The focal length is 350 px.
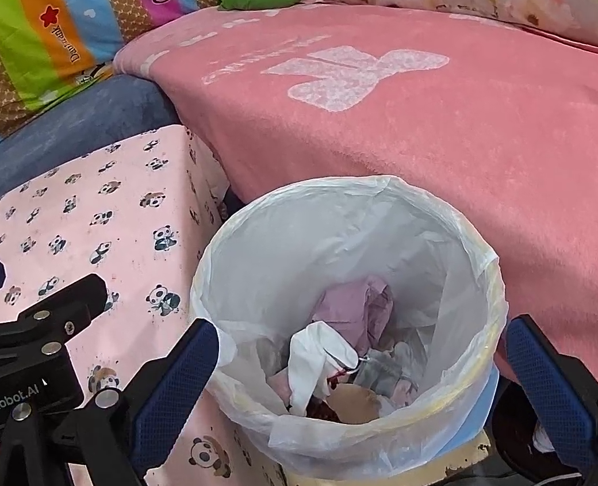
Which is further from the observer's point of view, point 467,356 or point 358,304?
point 358,304

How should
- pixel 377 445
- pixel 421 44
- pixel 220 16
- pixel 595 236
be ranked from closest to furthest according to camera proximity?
pixel 377 445, pixel 595 236, pixel 421 44, pixel 220 16

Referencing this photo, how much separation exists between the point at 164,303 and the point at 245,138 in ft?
0.999

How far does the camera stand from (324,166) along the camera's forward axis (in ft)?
1.313

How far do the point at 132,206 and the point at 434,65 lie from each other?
1.568 ft

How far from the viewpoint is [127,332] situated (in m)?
0.277

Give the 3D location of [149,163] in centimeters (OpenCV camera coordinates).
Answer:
(-22.0, -11.0, 47.5)

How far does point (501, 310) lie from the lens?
0.214 meters

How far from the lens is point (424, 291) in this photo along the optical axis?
14.62 inches

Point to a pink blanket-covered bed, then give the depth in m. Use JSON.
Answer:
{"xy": [475, 126], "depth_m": 0.342}

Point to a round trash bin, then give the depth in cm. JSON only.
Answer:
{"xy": [452, 241], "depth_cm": 29.3}

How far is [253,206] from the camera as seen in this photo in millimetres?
335

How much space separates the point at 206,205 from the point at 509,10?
0.825 meters

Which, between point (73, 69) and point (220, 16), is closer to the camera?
point (73, 69)

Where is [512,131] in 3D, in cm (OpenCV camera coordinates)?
(23.1, -12.3, 32.7)

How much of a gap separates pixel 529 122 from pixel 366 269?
26.3cm

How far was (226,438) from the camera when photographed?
234 millimetres

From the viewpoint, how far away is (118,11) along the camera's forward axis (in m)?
0.865

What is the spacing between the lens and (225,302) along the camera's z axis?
1.020 ft
